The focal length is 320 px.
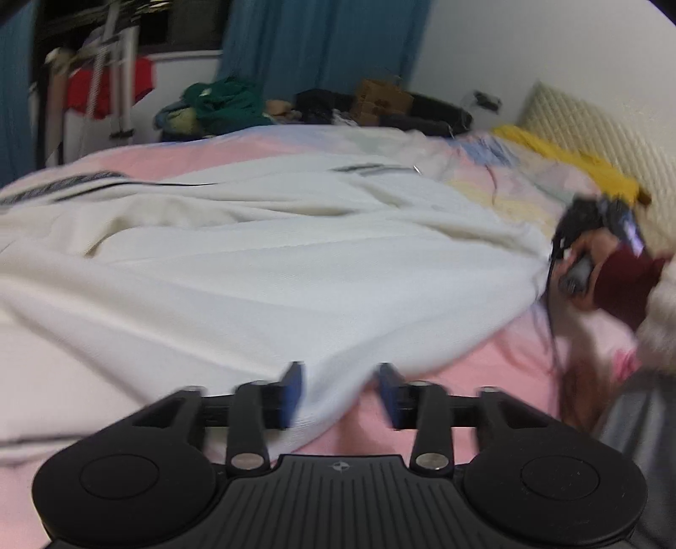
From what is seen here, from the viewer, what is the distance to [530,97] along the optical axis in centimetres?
116.6

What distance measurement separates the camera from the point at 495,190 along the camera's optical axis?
709 mm

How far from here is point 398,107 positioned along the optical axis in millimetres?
1670

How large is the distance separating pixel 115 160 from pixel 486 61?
198.5cm

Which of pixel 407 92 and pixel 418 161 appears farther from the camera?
pixel 407 92

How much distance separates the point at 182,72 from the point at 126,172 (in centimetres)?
135.2

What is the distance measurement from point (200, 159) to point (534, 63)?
181.0cm

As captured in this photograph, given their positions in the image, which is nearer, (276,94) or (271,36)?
(271,36)

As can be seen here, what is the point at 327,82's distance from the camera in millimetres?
1601

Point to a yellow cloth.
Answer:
(566, 161)

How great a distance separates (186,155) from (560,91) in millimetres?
1639

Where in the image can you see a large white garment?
[262,262]

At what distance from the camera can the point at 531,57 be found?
3.695ft

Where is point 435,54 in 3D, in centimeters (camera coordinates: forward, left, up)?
(161.4, -63.9, 165.0)

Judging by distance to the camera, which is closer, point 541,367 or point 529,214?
point 541,367

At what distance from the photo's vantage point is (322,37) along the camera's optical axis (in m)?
1.388

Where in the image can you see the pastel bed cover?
(486,363)

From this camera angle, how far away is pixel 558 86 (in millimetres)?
1085

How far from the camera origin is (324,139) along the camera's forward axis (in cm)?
63.1

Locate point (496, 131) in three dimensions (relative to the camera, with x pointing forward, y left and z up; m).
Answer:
(1.219, -0.732, 0.777)
